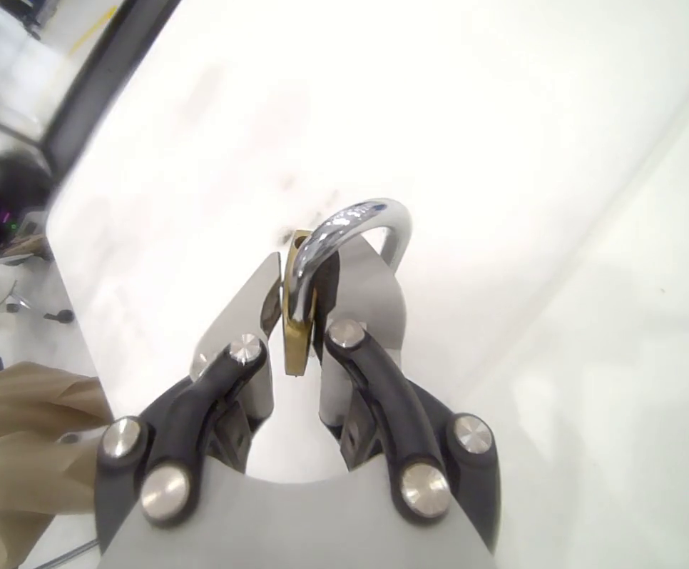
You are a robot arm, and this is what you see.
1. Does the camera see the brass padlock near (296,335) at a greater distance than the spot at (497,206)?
No
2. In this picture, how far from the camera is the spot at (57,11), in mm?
Approx. 2539 millimetres
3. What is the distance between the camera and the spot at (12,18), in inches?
Approx. 84.8 inches
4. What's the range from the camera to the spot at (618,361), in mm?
Approx. 122 millimetres
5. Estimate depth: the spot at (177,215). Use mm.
Approx. 241 millimetres
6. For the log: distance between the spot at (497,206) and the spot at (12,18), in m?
Approx. 3.962 metres
